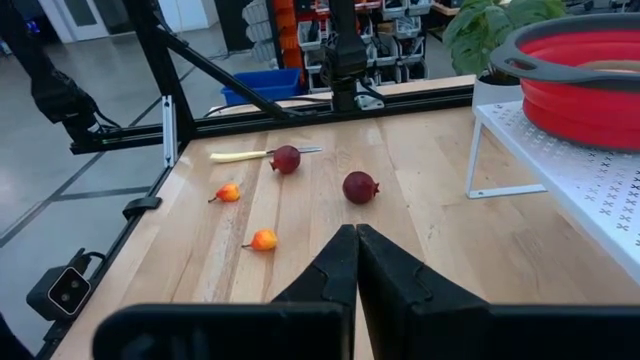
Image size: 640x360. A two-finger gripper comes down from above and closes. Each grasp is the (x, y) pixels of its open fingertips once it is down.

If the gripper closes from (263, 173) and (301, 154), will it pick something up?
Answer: Yes

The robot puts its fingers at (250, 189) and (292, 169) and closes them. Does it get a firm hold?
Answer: No

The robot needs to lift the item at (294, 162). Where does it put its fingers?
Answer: [[268, 176], [306, 155]]

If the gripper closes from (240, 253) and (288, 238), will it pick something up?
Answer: Yes

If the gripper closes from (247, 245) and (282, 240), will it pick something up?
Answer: Yes

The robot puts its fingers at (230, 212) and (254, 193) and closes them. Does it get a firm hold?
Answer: No

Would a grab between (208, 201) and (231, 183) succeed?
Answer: No

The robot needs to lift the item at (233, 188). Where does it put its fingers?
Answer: [[214, 204], [239, 187]]

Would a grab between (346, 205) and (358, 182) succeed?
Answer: Yes

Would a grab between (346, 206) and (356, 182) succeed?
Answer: Yes

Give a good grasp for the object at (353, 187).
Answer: [[339, 207], [381, 181]]

